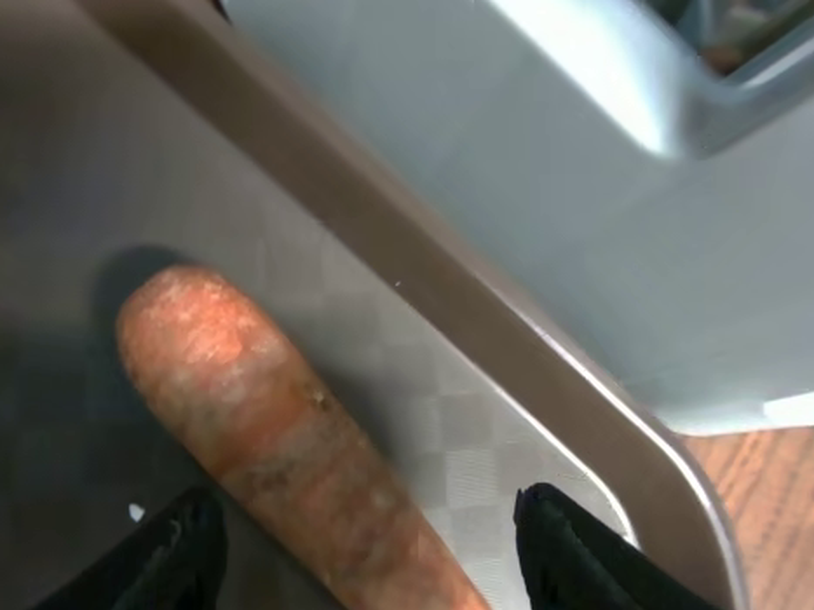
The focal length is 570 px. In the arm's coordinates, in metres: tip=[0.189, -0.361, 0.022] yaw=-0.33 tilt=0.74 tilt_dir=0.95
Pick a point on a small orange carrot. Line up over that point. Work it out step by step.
Small orange carrot: at (262, 427)
Going straight down, the gripper lands at: (357, 513)
Gap right in the image ~ -0.017 m
Gap up in the image ~ 0.014 m
Image right, in the arm's axes = (cos(yaw), sin(yaw)) = (cos(-0.33), sin(-0.33)) = (0.946, -0.324)
Image up, in the arm's axes = (-sin(yaw), cos(yaw)) = (0.324, 0.946)
Move = gap right * image right + gap up * image up = -0.017 * (0.946, -0.324) + 0.014 * (0.324, 0.946) = (-0.012, 0.019) m
New position = tip + move = (0.189, -0.361) + (-0.012, 0.019) = (0.177, -0.342) m
Distance to move = sqrt((-0.012)**2 + 0.019**2) = 0.022 m
Lined up already (within 0.02 m)? 0.022 >= 0.02, so no
